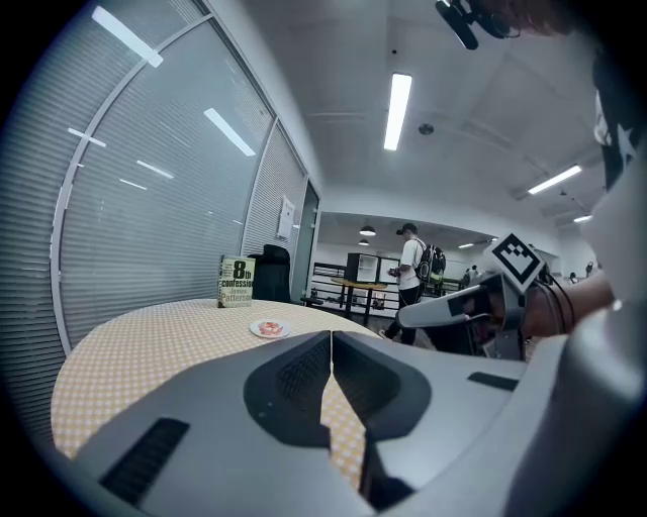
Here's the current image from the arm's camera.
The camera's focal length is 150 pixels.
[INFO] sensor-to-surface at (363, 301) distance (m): 3.32
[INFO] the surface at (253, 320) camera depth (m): 0.57
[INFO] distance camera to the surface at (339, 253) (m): 4.55
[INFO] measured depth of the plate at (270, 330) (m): 0.51
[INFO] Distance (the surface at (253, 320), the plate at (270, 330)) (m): 0.12
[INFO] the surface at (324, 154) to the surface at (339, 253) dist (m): 2.70
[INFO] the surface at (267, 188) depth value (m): 1.32
